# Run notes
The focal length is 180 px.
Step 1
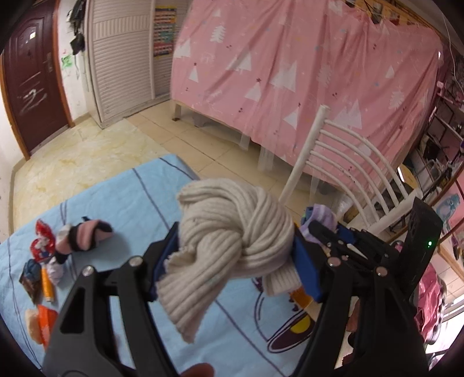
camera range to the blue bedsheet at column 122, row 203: 0.8 feet
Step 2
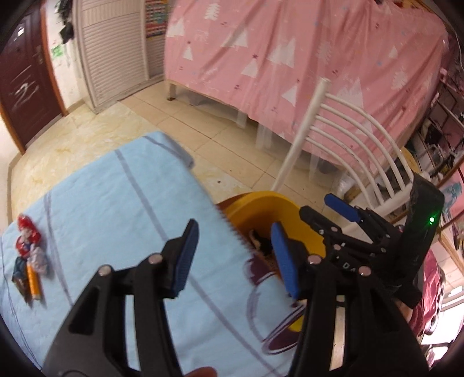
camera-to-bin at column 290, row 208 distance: 1.3 feet
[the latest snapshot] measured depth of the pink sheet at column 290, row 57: 2.9 feet
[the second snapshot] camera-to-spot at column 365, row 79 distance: 2.4 feet
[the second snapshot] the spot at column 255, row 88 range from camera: 3.6 feet
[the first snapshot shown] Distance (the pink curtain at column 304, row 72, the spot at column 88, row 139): 6.9 feet
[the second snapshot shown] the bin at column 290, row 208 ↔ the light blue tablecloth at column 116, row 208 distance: 1.1 feet
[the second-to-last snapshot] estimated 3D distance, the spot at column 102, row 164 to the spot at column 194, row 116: 3.4 feet
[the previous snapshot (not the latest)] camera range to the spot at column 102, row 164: 4.1 feet
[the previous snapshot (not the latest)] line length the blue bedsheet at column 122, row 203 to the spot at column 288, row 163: 3.9 feet
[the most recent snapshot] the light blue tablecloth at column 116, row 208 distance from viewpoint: 0.6 feet
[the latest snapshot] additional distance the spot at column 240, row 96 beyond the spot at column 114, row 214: 3.3 feet
